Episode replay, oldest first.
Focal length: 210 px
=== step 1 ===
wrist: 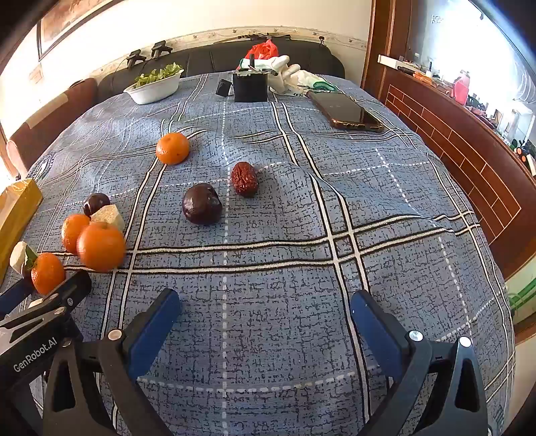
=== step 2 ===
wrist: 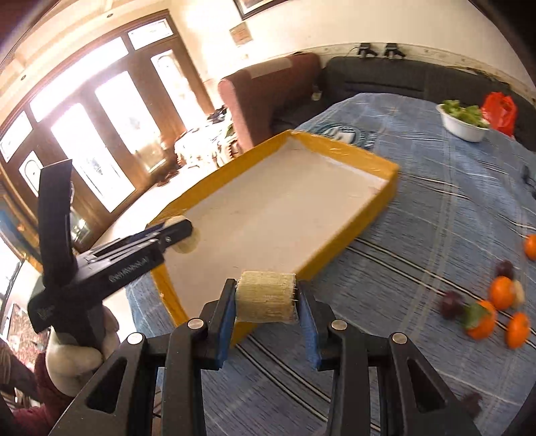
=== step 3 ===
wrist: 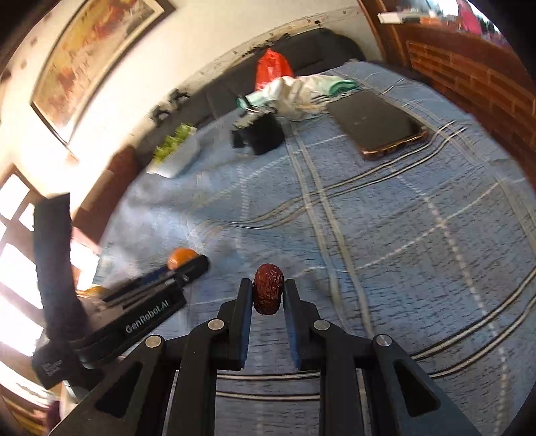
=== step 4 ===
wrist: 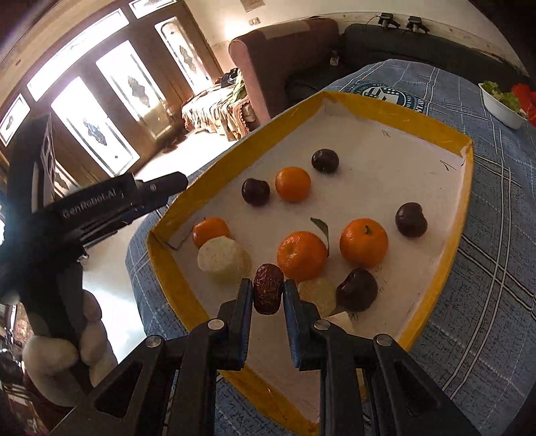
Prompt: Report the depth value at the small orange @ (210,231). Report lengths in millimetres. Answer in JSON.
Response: {"result_mm": 174}

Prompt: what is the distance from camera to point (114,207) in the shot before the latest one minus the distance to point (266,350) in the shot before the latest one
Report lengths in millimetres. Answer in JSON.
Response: {"result_mm": 1139}

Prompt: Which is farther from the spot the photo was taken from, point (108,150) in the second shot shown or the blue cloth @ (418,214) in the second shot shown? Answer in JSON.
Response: {"result": "point (108,150) in the second shot shown"}

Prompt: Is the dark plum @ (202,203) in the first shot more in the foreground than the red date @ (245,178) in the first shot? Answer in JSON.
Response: {"result": true}

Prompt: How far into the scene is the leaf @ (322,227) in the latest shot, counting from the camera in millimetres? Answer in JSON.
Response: {"result_mm": 173}

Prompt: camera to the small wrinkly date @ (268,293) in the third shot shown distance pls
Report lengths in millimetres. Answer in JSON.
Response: {"result_mm": 111}

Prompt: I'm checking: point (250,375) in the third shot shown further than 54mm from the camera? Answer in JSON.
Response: {"result": true}

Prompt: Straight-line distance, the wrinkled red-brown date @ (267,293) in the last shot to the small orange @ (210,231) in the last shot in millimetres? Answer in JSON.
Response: {"result_mm": 86}

